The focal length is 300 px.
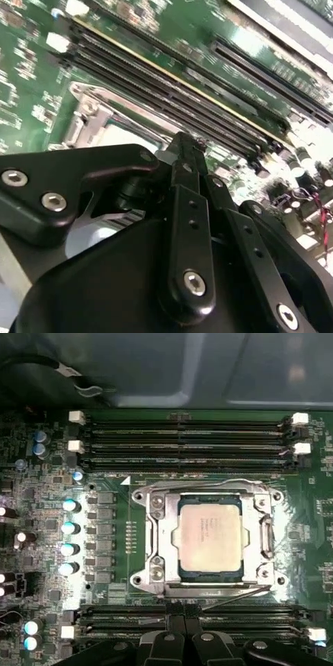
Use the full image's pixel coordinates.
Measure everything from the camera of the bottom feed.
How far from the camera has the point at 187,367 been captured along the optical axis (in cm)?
17.2

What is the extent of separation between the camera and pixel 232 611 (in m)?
0.192

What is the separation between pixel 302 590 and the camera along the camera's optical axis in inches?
7.78

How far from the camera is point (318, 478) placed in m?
0.209

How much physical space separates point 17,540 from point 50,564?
26 mm

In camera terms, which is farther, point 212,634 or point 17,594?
point 17,594

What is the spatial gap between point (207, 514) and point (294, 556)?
2.58 inches

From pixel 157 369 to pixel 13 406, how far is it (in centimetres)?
10.9

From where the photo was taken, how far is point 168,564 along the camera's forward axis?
192mm

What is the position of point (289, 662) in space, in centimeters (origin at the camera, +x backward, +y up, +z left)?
(-9.8, -5.3, -4.0)

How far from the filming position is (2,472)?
0.677 feet

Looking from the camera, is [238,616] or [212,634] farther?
[238,616]

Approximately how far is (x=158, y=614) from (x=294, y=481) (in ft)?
0.420

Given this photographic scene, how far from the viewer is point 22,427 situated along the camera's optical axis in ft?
0.695

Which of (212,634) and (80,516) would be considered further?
(80,516)

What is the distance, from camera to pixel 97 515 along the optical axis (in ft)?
0.645

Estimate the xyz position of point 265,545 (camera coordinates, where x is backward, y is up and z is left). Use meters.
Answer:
(-0.196, -0.030, -0.064)
